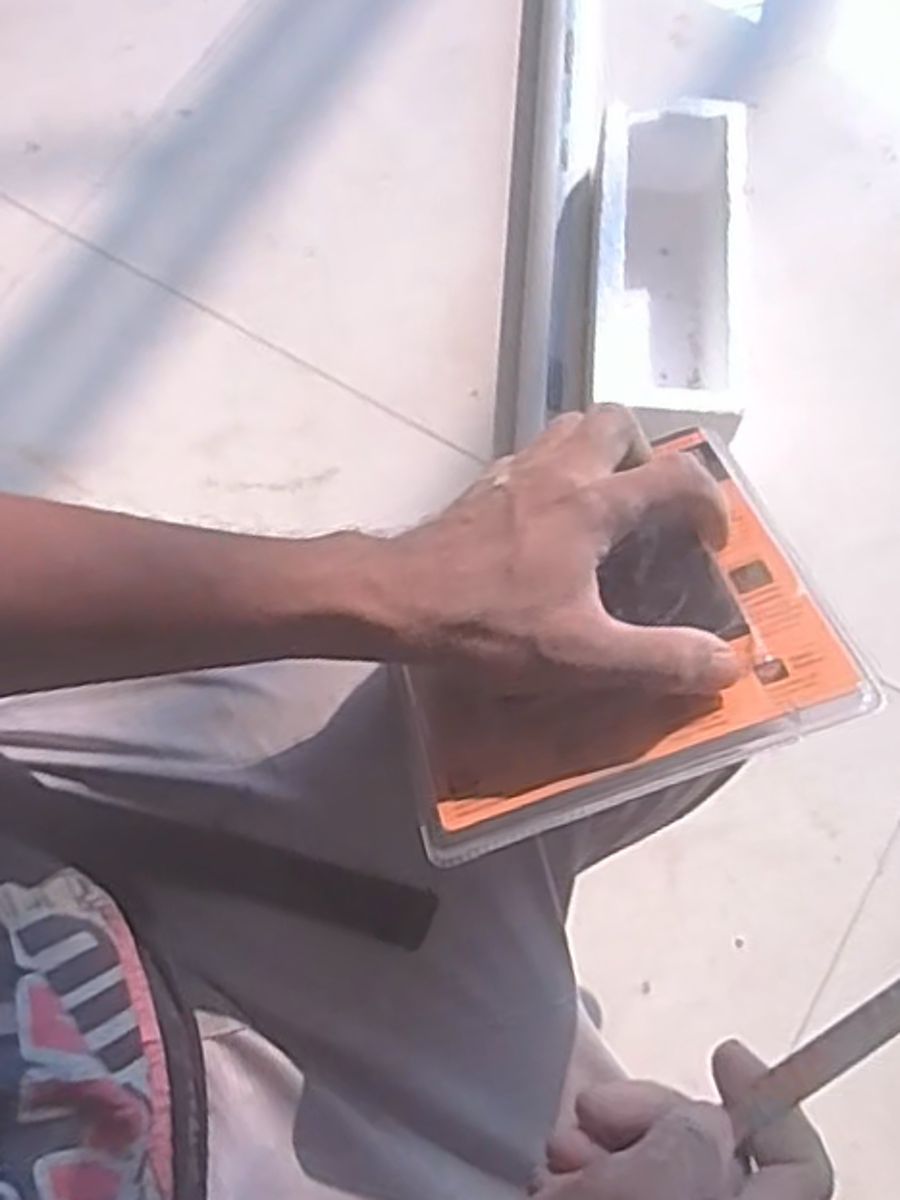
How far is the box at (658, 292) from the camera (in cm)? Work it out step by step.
Endpoints: (669, 106), (665, 436)
Real span ≈ 25.1 cm
Span in pixels = √((669 − 665)² + (436 − 106)²) = 330 px
Focal length ≈ 1140 px
Distance from the camera = focal length × real span / span in pixels = 1140 × 25.1 / 330 = 86.7 cm
